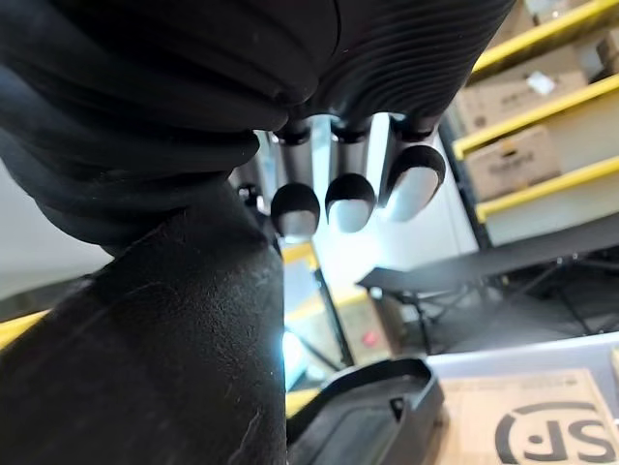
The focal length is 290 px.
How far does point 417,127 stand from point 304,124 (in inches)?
1.49

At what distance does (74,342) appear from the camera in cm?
5.3

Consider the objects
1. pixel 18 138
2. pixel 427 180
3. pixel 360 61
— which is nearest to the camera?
pixel 18 138

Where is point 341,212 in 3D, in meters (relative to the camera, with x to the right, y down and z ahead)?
(0.016, -0.013, 0.118)

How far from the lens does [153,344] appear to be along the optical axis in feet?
0.21

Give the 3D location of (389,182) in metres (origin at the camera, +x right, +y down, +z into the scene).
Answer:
(0.033, -0.024, 0.112)

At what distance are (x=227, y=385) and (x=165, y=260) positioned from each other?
36mm

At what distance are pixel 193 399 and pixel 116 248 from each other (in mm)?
42

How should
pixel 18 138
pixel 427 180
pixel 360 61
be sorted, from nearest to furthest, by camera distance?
pixel 18 138 → pixel 360 61 → pixel 427 180

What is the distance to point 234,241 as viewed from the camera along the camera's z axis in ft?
0.33

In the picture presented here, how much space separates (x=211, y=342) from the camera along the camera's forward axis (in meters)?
0.08

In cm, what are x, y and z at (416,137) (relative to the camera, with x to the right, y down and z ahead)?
(3.8, -3.6, 10.0)

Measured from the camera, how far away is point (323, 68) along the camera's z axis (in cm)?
6.9

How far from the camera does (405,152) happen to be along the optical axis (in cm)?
10.3

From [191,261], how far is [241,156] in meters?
0.03

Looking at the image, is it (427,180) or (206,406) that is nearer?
(206,406)

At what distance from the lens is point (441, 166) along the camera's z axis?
0.10 m

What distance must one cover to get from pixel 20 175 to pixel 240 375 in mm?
68

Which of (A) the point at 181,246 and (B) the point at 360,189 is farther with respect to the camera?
(B) the point at 360,189

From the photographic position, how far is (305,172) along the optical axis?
0.394ft

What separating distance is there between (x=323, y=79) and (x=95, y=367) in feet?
0.26

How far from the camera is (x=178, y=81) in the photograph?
4.8cm

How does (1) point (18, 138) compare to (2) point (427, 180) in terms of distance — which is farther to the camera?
(2) point (427, 180)
